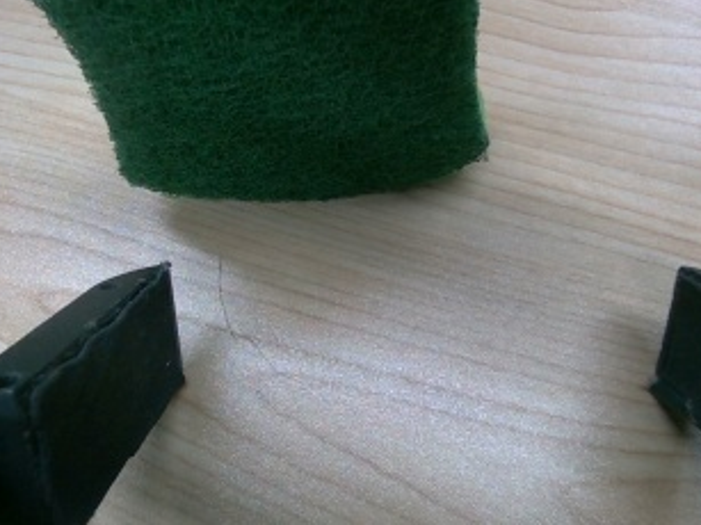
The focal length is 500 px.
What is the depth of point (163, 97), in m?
0.081
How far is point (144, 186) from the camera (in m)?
0.103
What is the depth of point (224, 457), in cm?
9.0
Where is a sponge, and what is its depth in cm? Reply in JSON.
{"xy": [284, 90], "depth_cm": 8.0}
